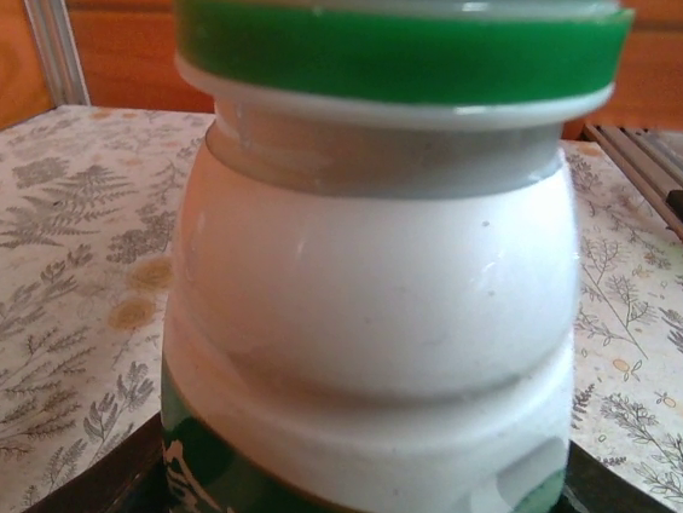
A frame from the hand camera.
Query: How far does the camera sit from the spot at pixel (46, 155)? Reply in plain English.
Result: The spot at pixel (46, 155) has a depth from the camera of 492mm.
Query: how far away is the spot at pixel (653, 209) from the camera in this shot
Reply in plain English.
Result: The spot at pixel (653, 209) is at a depth of 422mm.
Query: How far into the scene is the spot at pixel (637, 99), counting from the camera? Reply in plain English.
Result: Along the camera's viewing axis, the spot at pixel (637, 99) is 589mm out.
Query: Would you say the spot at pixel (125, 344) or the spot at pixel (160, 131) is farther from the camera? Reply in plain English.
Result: Of the two, the spot at pixel (125, 344) and the spot at pixel (160, 131), the farther is the spot at pixel (160, 131).
